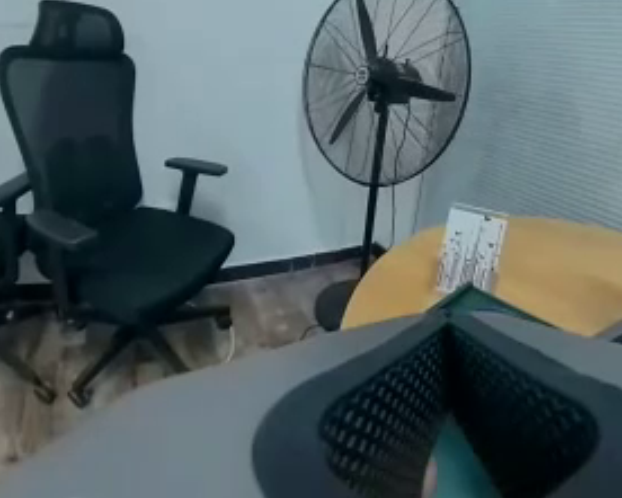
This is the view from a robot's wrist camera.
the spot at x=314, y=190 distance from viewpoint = 1890 mm
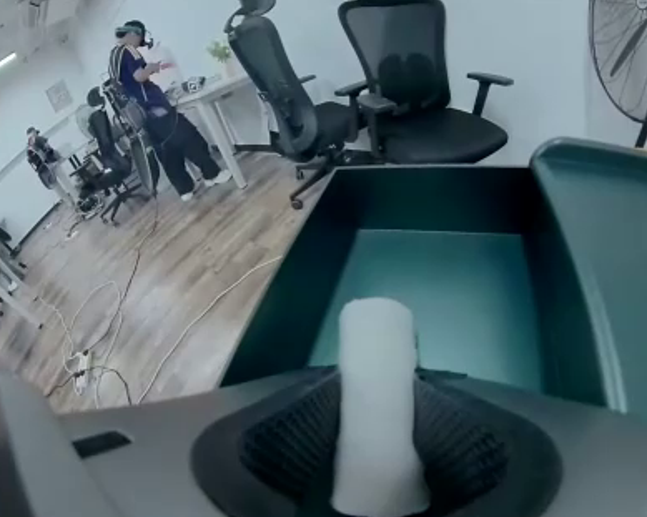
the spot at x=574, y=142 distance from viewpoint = 86 mm
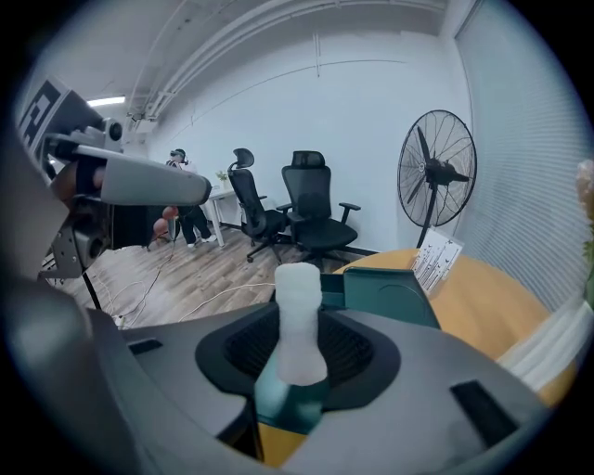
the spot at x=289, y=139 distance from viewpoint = 1522 mm
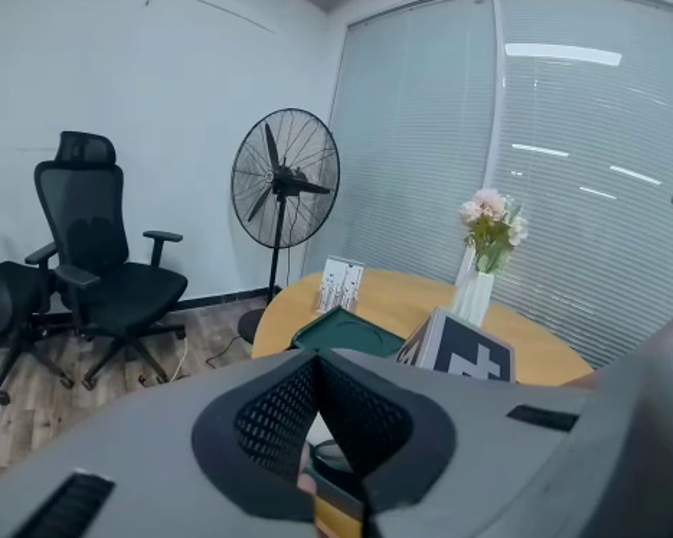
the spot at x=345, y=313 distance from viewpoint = 438 mm
